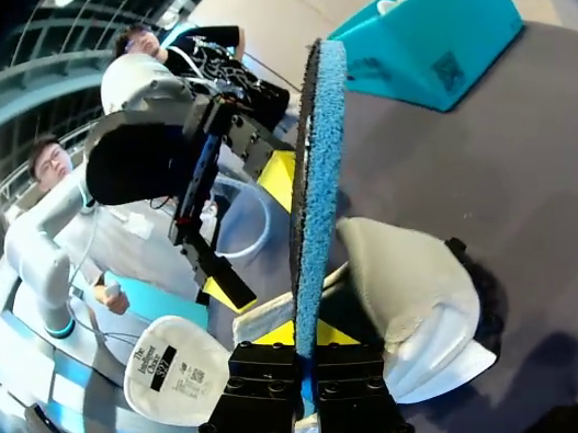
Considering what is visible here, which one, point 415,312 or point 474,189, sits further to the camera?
point 474,189

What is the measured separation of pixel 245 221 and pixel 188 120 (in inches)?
20.17

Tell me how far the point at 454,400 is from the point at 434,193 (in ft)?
0.587

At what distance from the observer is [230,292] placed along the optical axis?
0.523 feet

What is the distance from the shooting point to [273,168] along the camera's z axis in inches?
4.41

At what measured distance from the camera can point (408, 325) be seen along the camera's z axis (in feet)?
0.214

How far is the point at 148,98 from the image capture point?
15.9 cm

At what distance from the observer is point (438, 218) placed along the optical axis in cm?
17.2

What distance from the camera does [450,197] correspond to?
17.0 cm

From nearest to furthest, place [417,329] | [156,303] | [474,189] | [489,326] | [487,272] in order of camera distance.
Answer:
[417,329] → [489,326] → [487,272] → [474,189] → [156,303]

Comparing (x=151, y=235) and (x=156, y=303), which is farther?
(x=156, y=303)

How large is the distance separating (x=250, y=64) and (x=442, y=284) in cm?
194.0

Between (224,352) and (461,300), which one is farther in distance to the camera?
(224,352)

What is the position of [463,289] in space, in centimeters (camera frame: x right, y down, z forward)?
(6.9, 2.8, 6.9)

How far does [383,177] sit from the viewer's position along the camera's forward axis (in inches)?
10.30

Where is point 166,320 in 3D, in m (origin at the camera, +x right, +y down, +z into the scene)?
(-0.082, 0.066, 0.125)

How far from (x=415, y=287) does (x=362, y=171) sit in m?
0.256

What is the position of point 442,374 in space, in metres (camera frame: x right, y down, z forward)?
(0.082, 0.084, 0.082)

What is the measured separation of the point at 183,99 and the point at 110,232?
2.477ft

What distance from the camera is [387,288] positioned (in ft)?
0.231

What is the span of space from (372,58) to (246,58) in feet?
5.478

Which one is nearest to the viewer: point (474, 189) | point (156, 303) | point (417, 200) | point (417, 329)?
point (417, 329)

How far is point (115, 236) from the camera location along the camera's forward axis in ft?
2.237
